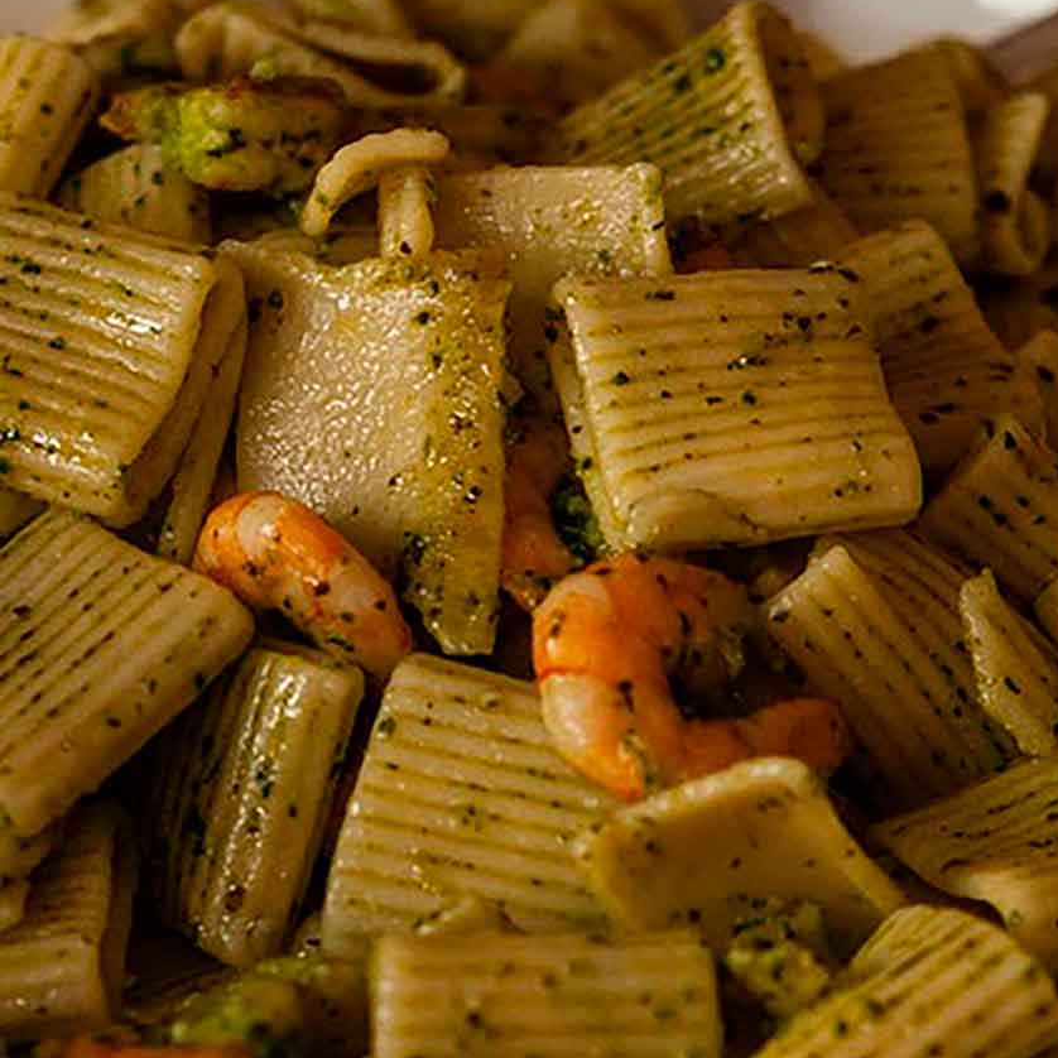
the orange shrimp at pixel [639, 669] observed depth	44 centimetres
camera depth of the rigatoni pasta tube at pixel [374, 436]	46 centimetres
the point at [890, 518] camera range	46 centimetres
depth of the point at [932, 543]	47 centimetres
